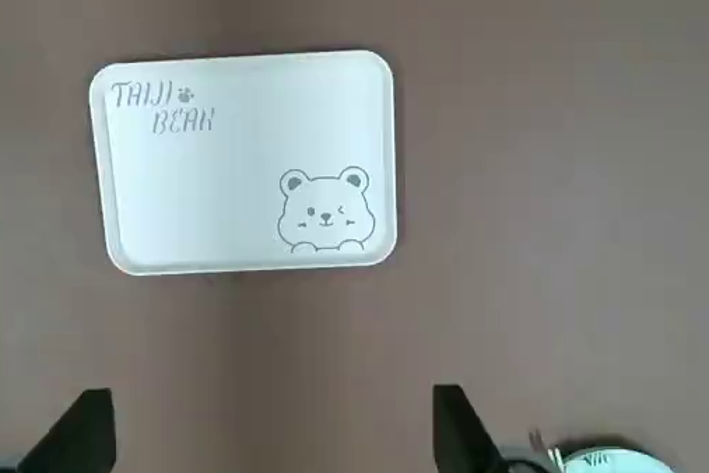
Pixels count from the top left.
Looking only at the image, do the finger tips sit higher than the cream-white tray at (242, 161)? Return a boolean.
False

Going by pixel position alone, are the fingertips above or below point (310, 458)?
Above

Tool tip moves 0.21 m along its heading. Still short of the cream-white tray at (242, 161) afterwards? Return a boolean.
True

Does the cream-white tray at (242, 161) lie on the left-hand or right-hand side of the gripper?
left

